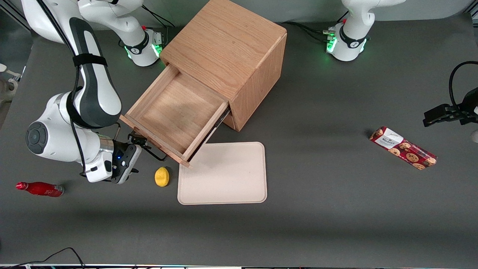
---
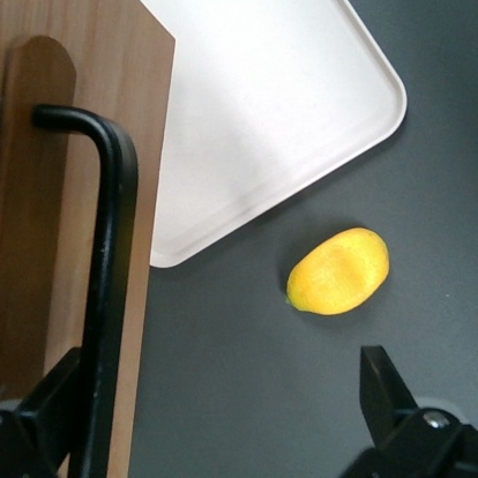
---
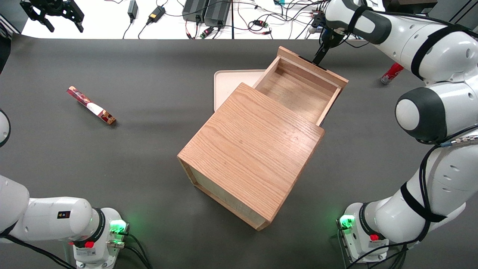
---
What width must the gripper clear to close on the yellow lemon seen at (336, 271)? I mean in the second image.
My estimate is 5.3 cm.
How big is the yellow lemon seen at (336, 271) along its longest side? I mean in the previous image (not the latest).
Approximately 8.3 cm.
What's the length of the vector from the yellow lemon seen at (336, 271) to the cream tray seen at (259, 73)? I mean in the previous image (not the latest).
~18.0 cm
